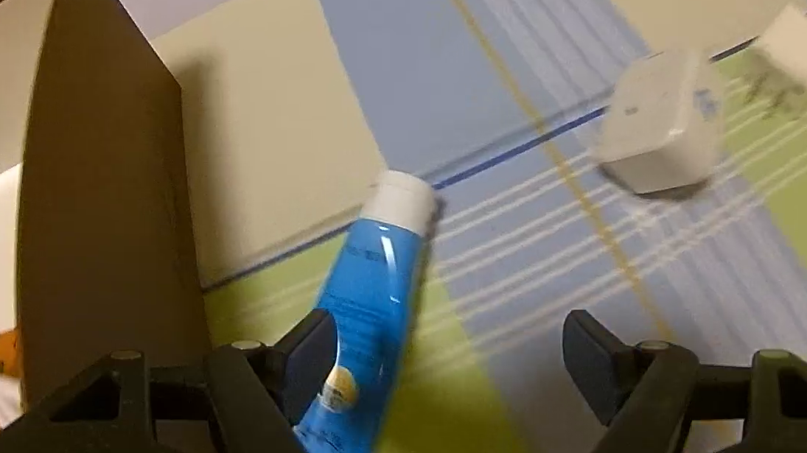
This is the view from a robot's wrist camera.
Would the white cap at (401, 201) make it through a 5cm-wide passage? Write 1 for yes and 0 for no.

1

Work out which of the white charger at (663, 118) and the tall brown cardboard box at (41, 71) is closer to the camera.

The tall brown cardboard box.

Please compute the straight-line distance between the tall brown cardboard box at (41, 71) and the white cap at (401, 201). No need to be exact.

Approx. 14cm.

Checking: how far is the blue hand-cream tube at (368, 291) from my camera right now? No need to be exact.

Approx. 21cm.

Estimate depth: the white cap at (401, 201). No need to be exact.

Approx. 22cm.

